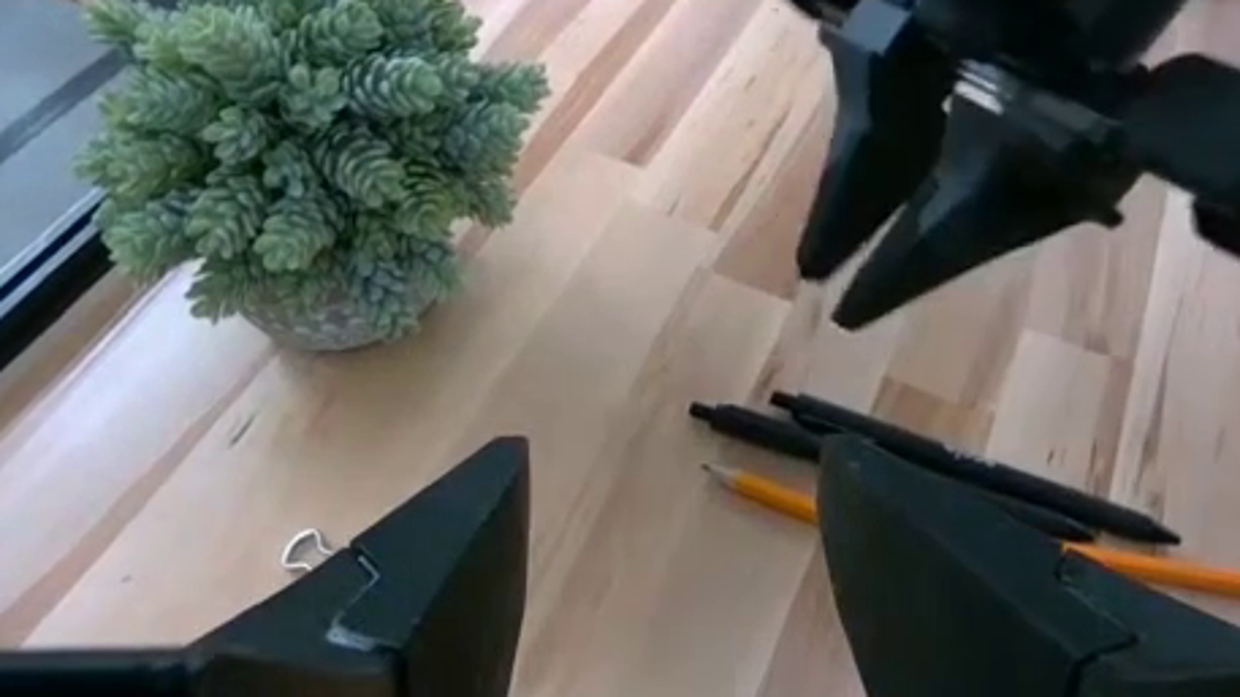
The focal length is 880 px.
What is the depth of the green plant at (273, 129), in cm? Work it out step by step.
Actual span ≈ 13.3 cm
Endpoints: (104, 118), (519, 147)
Apparent span = √((519 - 104)² + (147 - 118)²) = 416 px
Distance from the camera = focal length · actual span / apparent span = 880 · 13.3 / 416 = 28.1 cm
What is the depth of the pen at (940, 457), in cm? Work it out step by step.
Actual span ≈ 14.4 cm
Endpoints: (775, 401), (1178, 539)
Apparent span = √((1178 - 775)² + (539 - 401)²) = 426 px
Distance from the camera = focal length · actual span / apparent span = 880 · 14.4 / 426 = 29.7 cm
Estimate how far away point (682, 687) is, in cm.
27.6
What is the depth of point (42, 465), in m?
0.33
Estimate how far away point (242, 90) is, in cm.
26.0
